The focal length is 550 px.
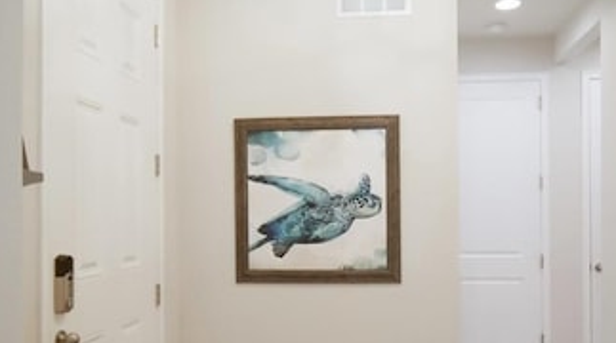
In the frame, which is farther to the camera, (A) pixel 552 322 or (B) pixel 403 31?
(A) pixel 552 322

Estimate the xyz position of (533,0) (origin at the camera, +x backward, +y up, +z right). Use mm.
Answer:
(-3619, 1126, 1501)

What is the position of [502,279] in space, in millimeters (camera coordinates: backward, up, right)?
(-4202, -859, 1554)

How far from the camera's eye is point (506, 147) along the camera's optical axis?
13.9 ft

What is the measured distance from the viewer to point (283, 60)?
9.47ft

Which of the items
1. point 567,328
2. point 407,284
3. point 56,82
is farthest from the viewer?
point 567,328

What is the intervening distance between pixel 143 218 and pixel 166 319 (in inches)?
21.7

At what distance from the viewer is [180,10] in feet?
9.83

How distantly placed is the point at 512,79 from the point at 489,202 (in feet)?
3.27

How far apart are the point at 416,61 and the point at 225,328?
1.67 m

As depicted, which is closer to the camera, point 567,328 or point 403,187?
point 403,187

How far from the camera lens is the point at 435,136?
107 inches

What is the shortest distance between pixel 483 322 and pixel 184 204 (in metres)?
2.63

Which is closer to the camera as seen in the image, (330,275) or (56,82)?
(56,82)

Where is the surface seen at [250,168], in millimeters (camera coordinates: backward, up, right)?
(-2853, 8, -281)

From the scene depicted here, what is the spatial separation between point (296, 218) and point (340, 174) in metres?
0.31

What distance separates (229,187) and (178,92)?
0.56m

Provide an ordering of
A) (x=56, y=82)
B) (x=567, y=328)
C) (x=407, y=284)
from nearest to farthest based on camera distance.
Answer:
(x=56, y=82), (x=407, y=284), (x=567, y=328)

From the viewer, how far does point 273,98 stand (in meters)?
2.88

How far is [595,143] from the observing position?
410cm

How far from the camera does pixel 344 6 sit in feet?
9.39

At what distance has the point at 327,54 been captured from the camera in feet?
9.35

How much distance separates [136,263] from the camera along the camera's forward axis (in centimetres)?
243
